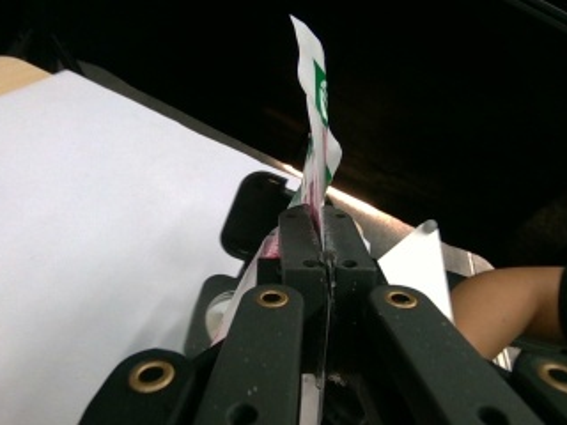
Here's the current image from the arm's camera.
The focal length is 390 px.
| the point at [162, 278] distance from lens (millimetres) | 365 |
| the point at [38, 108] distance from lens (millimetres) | 472 |
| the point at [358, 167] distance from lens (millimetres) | 1491 |
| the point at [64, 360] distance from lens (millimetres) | 282 |
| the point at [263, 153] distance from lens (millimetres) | 1620 |
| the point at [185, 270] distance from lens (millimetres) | 384 |
